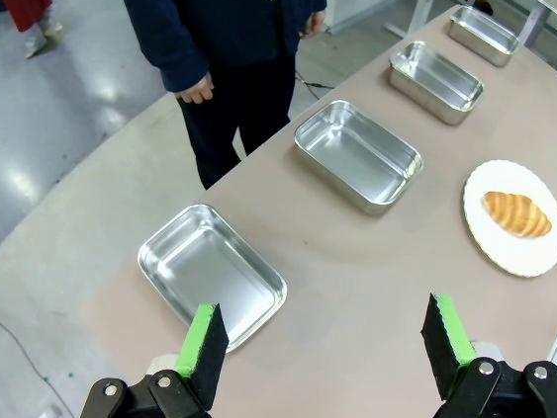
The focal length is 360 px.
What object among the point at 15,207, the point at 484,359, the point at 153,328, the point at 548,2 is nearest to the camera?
the point at 484,359

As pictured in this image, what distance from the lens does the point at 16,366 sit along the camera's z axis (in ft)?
3.874

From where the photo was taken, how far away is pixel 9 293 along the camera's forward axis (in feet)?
4.385

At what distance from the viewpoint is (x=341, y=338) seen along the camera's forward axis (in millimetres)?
454

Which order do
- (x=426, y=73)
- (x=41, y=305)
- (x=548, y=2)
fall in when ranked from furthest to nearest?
(x=41, y=305) → (x=548, y=2) → (x=426, y=73)

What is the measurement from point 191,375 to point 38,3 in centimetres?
270.0

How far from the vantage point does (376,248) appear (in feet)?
1.688

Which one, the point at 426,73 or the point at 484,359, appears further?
the point at 426,73

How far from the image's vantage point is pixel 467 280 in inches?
19.25

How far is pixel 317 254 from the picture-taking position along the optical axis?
1.676 ft

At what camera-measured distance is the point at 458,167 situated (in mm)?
585

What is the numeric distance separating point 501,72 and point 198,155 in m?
0.894

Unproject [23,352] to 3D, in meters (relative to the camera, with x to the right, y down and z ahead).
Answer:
(-1.143, 0.622, 1.215)

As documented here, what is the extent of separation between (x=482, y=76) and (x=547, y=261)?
0.463 m

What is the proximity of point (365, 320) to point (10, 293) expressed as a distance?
166.8cm

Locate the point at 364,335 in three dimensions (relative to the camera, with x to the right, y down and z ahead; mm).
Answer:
(116, 171, 455)

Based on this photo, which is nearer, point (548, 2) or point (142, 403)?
point (142, 403)

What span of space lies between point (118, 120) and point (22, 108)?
81.6 centimetres

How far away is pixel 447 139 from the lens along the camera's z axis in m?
0.613

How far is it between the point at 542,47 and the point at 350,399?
3.208 meters

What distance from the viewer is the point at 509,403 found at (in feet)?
0.262

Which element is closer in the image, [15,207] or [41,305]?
[41,305]

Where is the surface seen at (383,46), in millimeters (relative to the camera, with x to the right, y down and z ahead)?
(643, -1016, 2016)
